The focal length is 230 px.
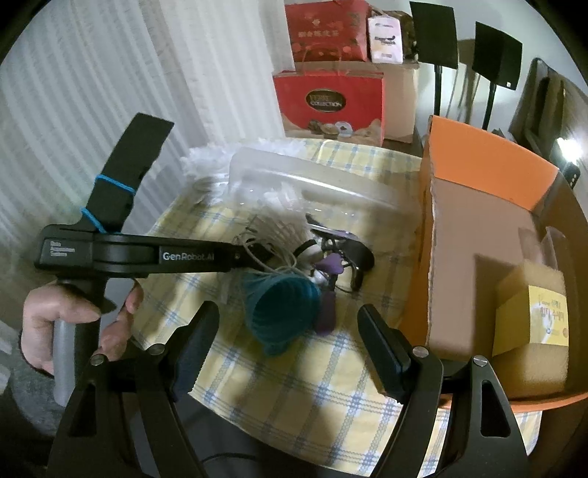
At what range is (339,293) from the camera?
199mm

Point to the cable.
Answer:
[285, 270]

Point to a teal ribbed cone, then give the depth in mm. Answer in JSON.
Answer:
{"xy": [283, 313], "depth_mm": 178}

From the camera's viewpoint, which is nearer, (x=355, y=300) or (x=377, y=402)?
(x=377, y=402)

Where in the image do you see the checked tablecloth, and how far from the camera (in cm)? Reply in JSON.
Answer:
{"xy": [331, 386], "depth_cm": 15.1}

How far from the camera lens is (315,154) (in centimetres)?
32.9

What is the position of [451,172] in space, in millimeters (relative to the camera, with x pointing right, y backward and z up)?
(223, -238, 97)

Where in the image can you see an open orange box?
[478,162]

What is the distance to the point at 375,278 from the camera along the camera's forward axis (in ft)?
0.657

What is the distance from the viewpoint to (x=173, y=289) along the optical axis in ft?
0.778

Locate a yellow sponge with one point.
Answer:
[529,331]

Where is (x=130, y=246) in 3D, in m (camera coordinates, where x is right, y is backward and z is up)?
(-0.075, -0.089, -0.001)

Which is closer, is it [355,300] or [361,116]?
[355,300]

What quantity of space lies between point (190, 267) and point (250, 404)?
0.418ft

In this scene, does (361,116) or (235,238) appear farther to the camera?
(361,116)

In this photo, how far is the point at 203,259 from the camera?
11.9 centimetres

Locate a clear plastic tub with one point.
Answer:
(312, 184)

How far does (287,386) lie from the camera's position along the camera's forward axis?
0.516ft

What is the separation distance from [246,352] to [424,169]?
0.255 meters

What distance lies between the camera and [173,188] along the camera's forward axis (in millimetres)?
503

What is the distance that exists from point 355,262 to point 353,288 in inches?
0.94

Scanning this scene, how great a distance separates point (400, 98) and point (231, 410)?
2.430ft

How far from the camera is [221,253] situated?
0.129 meters
